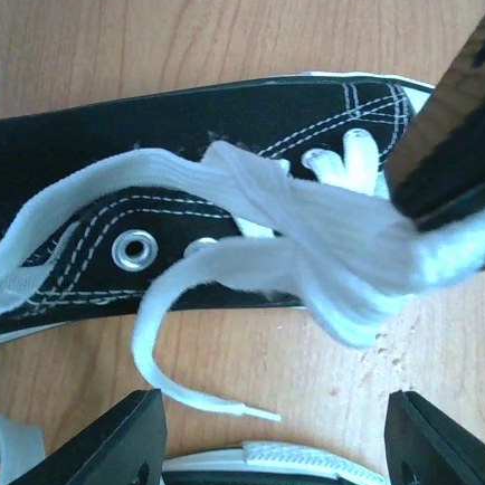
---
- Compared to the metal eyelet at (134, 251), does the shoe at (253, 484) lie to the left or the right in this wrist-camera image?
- Right
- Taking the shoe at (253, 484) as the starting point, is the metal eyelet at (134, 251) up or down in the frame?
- Up
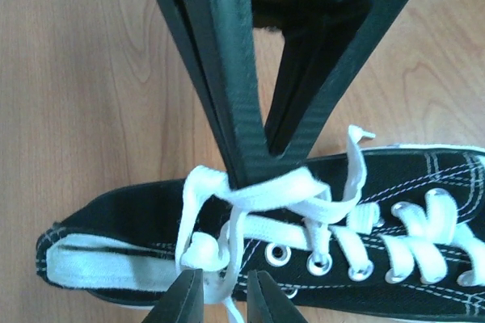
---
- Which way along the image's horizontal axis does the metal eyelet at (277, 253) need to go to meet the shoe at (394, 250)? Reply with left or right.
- Right
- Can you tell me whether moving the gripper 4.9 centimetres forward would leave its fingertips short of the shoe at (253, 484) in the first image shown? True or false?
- False
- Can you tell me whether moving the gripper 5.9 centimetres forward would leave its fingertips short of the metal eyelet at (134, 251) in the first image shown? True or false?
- False
